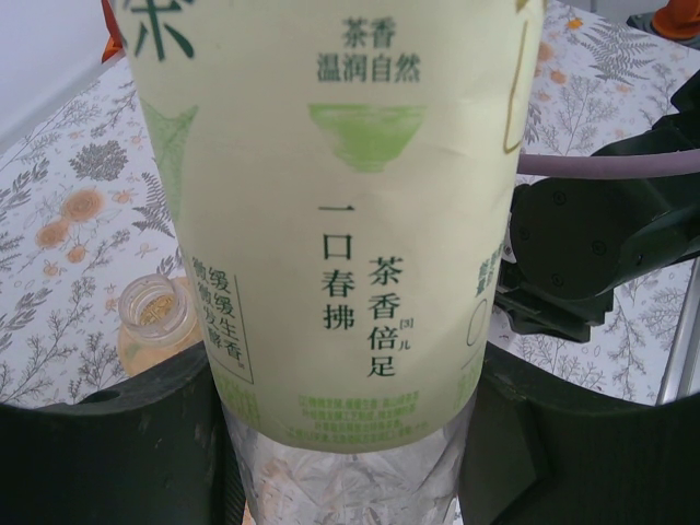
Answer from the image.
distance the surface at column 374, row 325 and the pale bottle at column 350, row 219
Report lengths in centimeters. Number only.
1.9

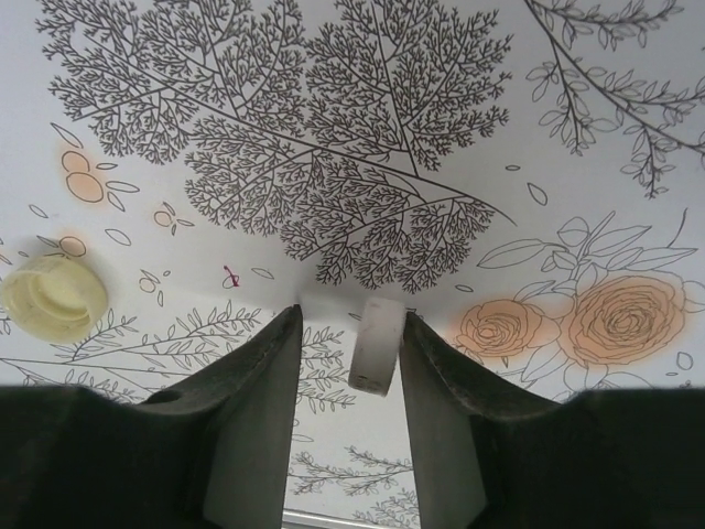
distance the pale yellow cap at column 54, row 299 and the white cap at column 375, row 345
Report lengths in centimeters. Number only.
11.7

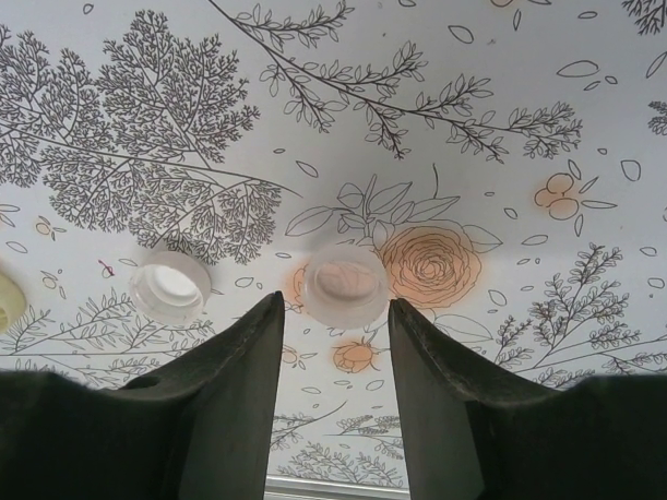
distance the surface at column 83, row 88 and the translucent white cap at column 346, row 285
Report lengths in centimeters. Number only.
11.5

